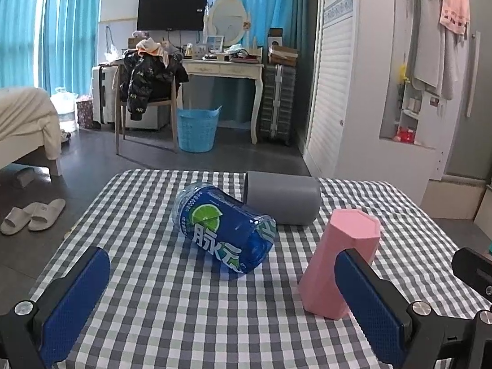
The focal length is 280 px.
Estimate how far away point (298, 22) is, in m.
2.333
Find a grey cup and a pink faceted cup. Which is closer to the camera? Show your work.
Grey cup: at (283, 197), depth ≈ 35.1 cm
Pink faceted cup: at (323, 272), depth ≈ 22.4 cm
Depths: 22.4 < 35.1
Closer: pink faceted cup
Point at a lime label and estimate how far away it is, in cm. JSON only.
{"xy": [225, 228], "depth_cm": 27.6}
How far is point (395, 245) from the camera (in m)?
0.336
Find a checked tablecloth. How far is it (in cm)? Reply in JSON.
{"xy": [187, 336], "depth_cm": 20.8}
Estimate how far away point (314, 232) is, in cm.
36.4
